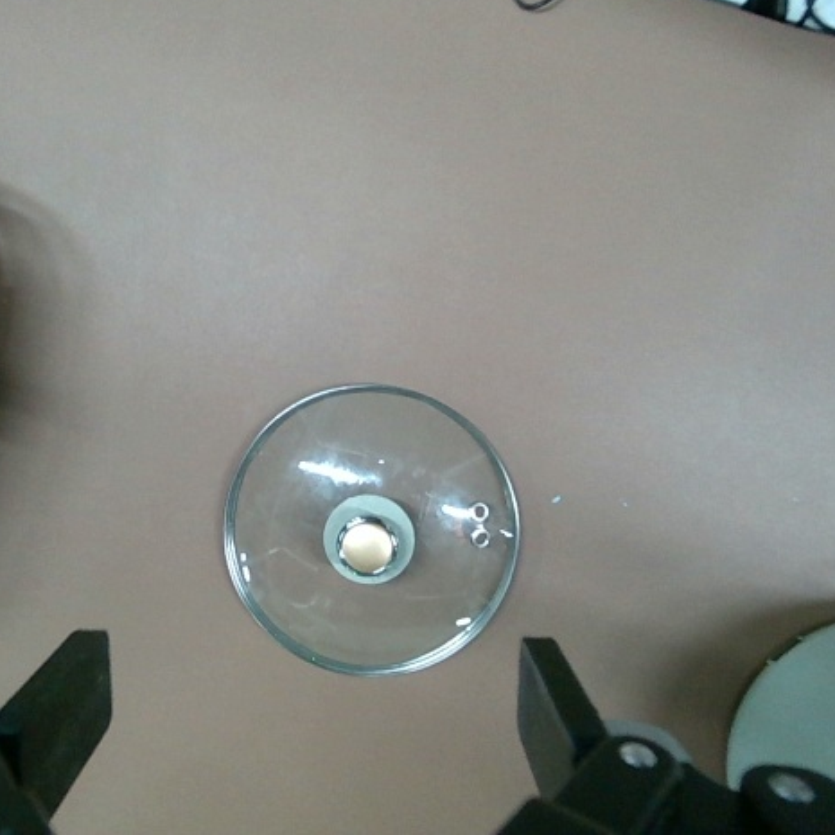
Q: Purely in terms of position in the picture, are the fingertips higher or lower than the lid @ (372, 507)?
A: Lower
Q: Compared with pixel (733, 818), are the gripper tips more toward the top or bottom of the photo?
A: Top
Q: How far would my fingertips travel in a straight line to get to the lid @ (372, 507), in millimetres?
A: About 370 mm
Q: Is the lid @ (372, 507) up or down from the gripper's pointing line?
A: Down
